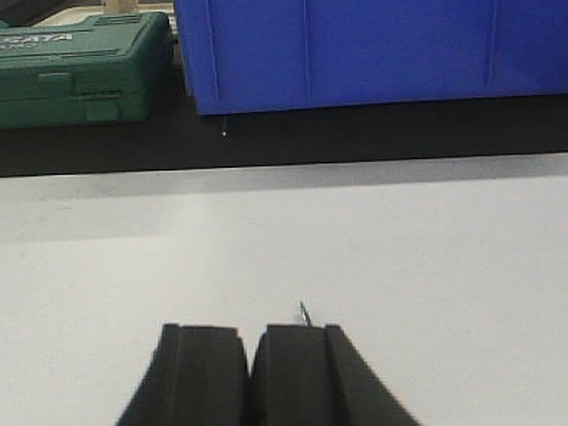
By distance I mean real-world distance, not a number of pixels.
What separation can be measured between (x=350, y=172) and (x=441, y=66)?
151 millimetres

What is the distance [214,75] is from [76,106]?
155 millimetres

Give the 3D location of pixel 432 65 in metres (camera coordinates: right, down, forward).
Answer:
(0.153, -0.154, 0.740)

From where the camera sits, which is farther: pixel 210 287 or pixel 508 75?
pixel 508 75

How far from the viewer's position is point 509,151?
72.5 cm

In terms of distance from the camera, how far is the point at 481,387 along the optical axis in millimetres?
422

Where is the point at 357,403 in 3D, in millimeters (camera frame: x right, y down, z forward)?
(9, 25, 93)

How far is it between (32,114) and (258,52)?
0.259 meters

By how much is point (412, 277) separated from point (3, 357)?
0.961 ft

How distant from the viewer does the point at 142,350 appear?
471 mm

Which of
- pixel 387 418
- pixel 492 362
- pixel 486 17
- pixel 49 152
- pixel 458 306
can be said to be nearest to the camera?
pixel 387 418

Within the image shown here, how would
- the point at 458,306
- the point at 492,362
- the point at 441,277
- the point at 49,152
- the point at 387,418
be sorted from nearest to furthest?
the point at 387,418 → the point at 492,362 → the point at 458,306 → the point at 441,277 → the point at 49,152

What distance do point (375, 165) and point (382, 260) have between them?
18.7 centimetres

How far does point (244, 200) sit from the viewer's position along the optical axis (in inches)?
26.26

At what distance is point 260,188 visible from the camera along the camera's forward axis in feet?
2.256

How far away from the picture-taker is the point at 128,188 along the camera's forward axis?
0.707 metres

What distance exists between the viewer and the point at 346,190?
2.217 feet

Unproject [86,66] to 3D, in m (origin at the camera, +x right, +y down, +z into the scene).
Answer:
(-0.210, -0.156, 0.744)

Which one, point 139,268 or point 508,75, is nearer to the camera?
point 139,268

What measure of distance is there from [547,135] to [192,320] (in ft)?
1.399

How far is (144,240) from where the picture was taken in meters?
0.610

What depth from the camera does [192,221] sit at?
635 mm

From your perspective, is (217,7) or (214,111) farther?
(214,111)
